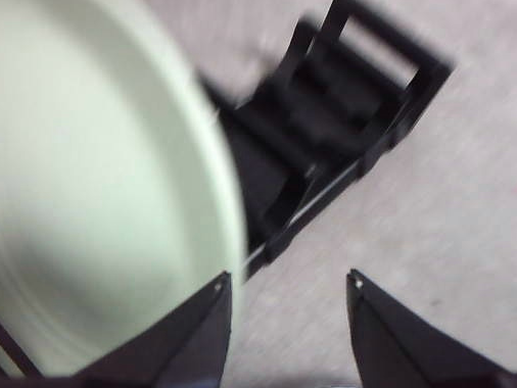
Operator: Does the green plate located at (79, 173) lie on the left-hand or right-hand side of the gripper?
(A) left (B) right
Robot: (A) left
Operator: how far forward must the claw go to be level with the green plate located at (79, 173)
(A) 1.6 in (B) 6.6 in (C) 13.6 in (D) 3.2 in
Robot: (D) 3.2 in
